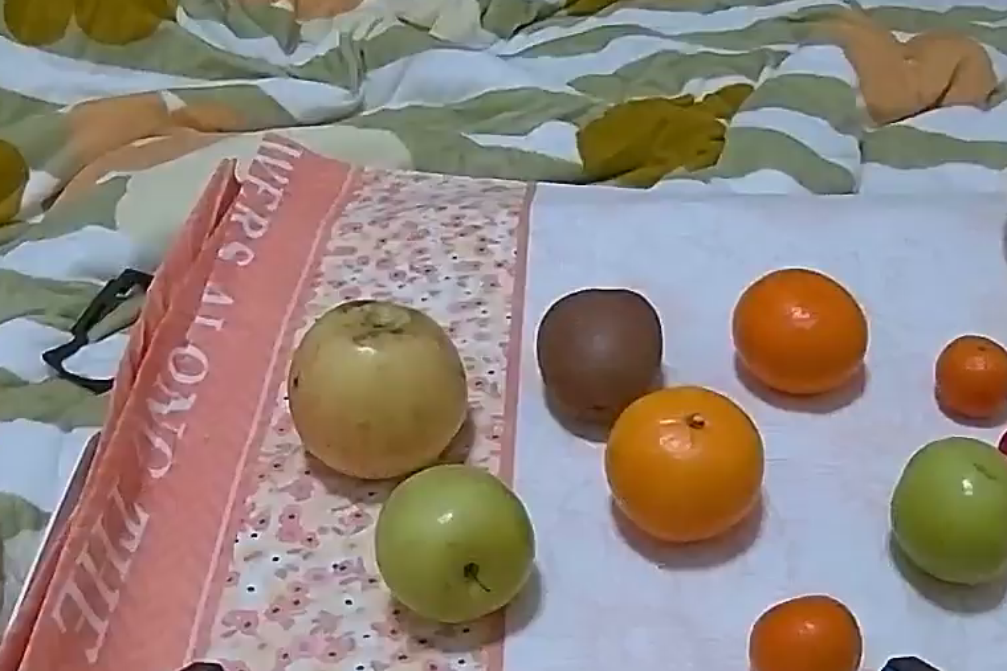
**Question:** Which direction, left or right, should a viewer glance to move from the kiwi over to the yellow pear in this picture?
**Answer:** Left

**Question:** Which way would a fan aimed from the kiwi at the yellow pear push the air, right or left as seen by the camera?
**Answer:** Left

